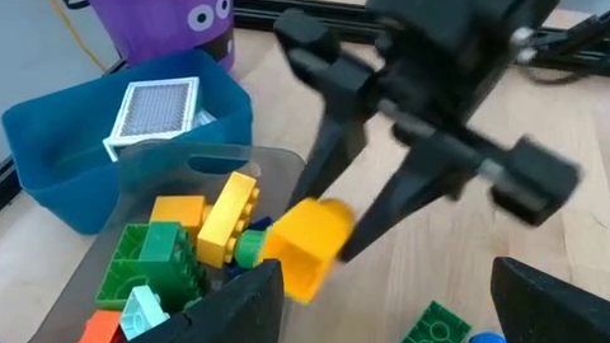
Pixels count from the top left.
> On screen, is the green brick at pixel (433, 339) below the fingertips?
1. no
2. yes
2. yes
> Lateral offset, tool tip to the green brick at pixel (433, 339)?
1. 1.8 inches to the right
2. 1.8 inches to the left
1. 1.8 inches to the right
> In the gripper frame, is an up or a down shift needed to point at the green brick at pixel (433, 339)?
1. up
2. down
2. down
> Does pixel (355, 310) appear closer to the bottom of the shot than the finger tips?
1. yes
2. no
1. yes
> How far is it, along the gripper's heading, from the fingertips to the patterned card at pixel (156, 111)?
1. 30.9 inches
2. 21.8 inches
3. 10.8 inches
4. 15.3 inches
3. 10.8 inches
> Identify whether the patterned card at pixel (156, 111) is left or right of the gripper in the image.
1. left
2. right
1. left
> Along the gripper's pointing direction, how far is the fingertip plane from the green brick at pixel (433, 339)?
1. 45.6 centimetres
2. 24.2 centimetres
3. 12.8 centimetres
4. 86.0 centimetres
3. 12.8 centimetres
